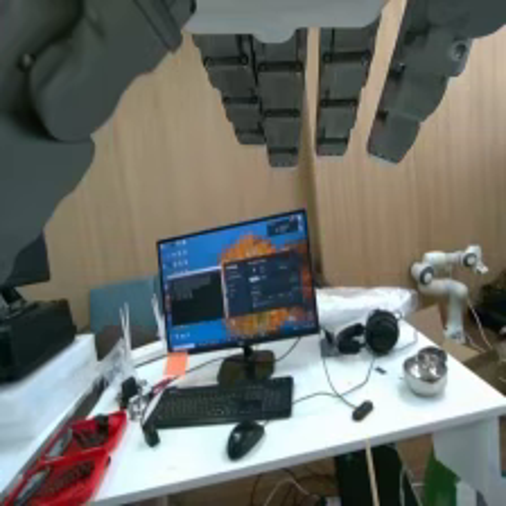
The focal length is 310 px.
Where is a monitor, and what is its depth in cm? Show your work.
Pixel: (242, 285)
Endpoints: (163, 305), (311, 289)
Apparent size = sqrt((311 - 163)^2 + (305 - 289)^2) = 149 px
Physical size: about 52.9 cm
Distance from the camera = focal length * physical size / apparent size = 310 * 52.9 / 149 = 110.1 cm
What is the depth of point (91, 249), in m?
2.724
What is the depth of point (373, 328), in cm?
102.2
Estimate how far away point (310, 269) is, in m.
1.048
